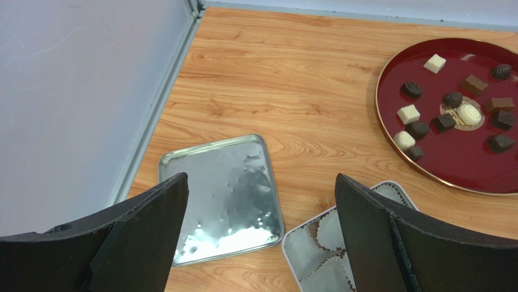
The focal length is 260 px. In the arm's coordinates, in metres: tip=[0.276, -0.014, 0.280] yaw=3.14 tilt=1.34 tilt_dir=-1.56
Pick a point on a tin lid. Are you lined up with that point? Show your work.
Tin lid: pixel (232, 225)
Where the gripper would land, going straight down: (275, 242)
Offset right in the image ~ -0.065 m
Offset up in the image ~ 0.025 m
Image right, in the arm's axes = (cos(yaw), sin(yaw)) = (cos(3.14), sin(3.14)) = (-1.000, 0.002)
Image up, in the arm's axes = (-sin(yaw), cos(yaw)) = (-0.002, -1.000)
Move = offset right * image right + offset up * image up = -0.065 * (-1.000, 0.002) + 0.025 * (-0.002, -1.000) = (0.065, -0.025) m
Target = tip + move = (0.276, -0.014) + (0.065, -0.025) = (0.341, -0.039) m
Distance to move = sqrt(0.065**2 + (-0.025)**2) = 0.070 m
Lined up (within 0.02 m)? 0.070 >= 0.02, so no
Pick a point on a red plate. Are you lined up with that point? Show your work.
Red plate: pixel (459, 162)
Where the gripper would land, going straight down: (275, 242)
Offset right in the image ~ 0.295 m
Offset up in the image ~ 0.118 m
Image right, in the arm's axes = (cos(yaw), sin(yaw)) = (cos(3.14), sin(3.14)) = (-1.000, 0.002)
Image up, in the arm's axes = (-sin(yaw), cos(yaw)) = (-0.002, -1.000)
Move = offset right * image right + offset up * image up = 0.295 * (-1.000, 0.002) + 0.118 * (-0.002, -1.000) = (-0.295, -0.117) m
Target = tip + move = (0.276, -0.014) + (-0.295, -0.117) = (-0.019, -0.131) m
Distance to move = sqrt((-0.295)**2 + (-0.117)**2) = 0.317 m
Lined up (within 0.02 m)? 0.317 >= 0.02, so no
